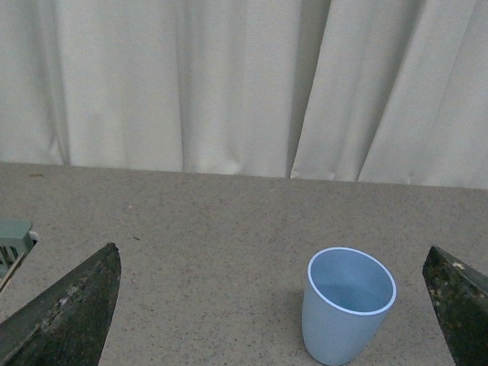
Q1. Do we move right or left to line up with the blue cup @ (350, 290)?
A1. Right

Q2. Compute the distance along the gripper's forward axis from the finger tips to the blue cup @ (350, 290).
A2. 8 in

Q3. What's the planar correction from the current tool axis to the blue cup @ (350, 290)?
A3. Right 4 in, then down 8 in

